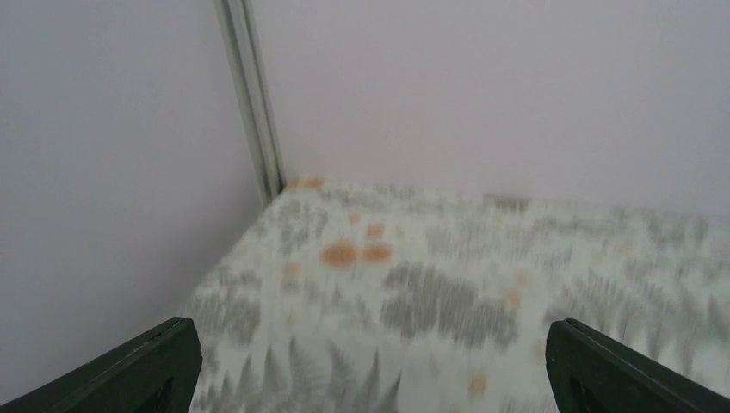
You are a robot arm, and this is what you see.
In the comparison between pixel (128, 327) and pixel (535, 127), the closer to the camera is pixel (128, 327).
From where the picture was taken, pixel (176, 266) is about 15 inches away.
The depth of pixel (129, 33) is 12 inches.
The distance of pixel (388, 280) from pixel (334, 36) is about 11 inches.
